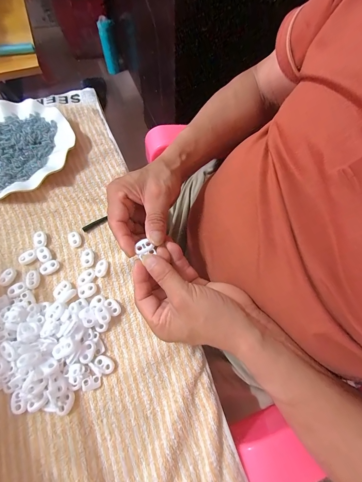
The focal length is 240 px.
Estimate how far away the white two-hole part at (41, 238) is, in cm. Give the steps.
Edges: (40, 231), (40, 246)
True span: about 2.0 cm
Span in the image = 246 - 231 = 15 px
Distance = focal length * true span / span in the image = 240 * 2.0 / 15 = 32.0 cm
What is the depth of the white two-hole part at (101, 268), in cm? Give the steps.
Edges: (101, 259), (101, 277)
True span: about 2.2 cm
Span in the image = 277 - 259 = 18 px
Distance = focal length * true span / span in the image = 240 * 2.2 / 18 = 29.3 cm
